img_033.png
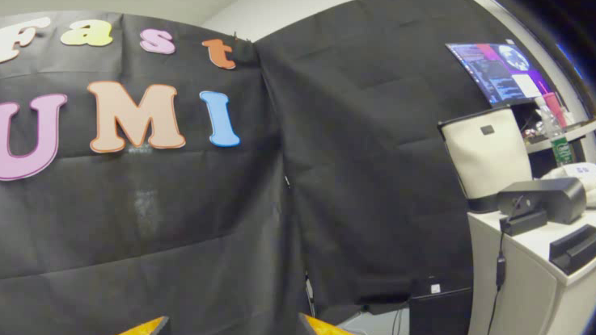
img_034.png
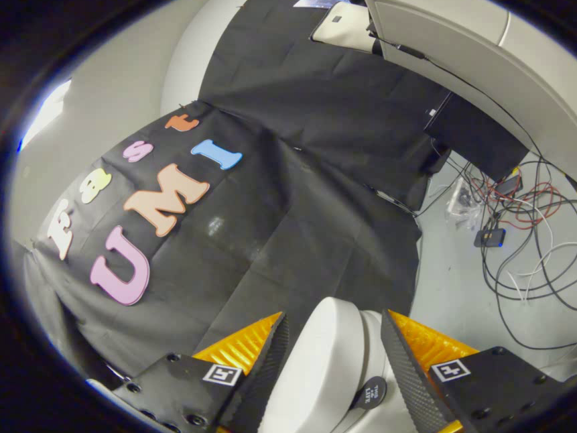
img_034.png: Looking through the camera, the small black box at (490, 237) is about 42 cm away.
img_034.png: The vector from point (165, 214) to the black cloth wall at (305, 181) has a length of 68 cm.
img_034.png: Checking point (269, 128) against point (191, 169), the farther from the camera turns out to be point (269, 128).
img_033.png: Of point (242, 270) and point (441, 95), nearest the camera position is point (242, 270).
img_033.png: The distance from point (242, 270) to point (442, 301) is 68 cm.
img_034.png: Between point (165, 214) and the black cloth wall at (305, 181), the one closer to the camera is point (165, 214).
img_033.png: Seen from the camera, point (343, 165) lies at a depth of 120 cm.
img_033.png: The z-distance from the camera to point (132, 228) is 63 cm.
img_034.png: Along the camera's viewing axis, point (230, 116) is 130 cm out.
